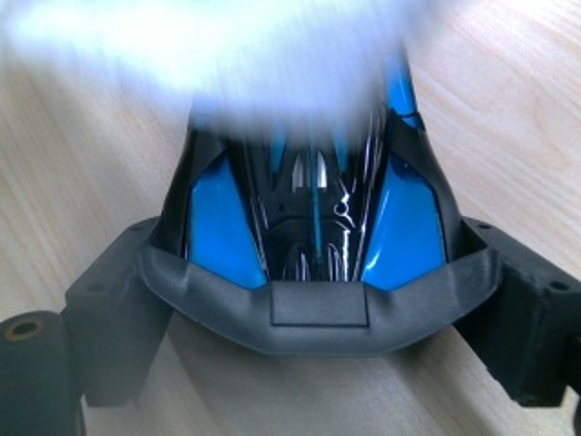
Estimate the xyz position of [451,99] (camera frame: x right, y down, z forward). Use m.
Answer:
(0.057, -0.043, 0.144)

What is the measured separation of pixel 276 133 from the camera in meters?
0.083

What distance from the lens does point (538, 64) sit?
15.4 centimetres

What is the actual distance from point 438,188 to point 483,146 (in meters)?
0.066

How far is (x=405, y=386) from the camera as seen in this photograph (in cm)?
9.4

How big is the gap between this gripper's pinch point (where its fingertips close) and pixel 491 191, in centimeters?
6.1

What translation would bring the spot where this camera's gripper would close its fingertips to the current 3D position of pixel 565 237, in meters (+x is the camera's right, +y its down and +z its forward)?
(0.076, -0.001, 0.004)

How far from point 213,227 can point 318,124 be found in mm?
33

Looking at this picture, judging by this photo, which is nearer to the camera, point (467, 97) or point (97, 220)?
point (97, 220)

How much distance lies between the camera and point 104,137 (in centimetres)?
13.0

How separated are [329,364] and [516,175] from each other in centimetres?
8.4

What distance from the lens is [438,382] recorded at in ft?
0.312

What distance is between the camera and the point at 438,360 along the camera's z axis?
0.098m

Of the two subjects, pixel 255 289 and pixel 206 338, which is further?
pixel 206 338

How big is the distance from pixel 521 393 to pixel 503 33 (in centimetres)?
15.0

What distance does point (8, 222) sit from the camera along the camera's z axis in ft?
0.370

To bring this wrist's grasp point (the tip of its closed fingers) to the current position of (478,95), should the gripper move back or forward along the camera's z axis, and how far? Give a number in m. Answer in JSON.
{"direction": "forward", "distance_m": 0.032}

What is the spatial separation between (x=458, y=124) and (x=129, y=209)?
0.112 metres

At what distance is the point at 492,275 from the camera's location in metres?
0.068

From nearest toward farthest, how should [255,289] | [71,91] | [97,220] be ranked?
1. [255,289]
2. [97,220]
3. [71,91]

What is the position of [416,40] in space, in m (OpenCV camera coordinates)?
(0.050, -0.071, 0.160)

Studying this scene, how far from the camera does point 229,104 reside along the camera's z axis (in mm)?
92

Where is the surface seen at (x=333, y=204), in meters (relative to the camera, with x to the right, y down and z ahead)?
(0.008, -0.003, 0.076)

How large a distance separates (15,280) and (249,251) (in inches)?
3.00

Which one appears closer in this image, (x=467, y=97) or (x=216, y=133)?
(x=216, y=133)

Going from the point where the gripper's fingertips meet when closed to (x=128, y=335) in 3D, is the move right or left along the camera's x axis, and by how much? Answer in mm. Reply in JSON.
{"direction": "left", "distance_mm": 30}

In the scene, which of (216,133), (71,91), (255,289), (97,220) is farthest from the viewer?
(71,91)
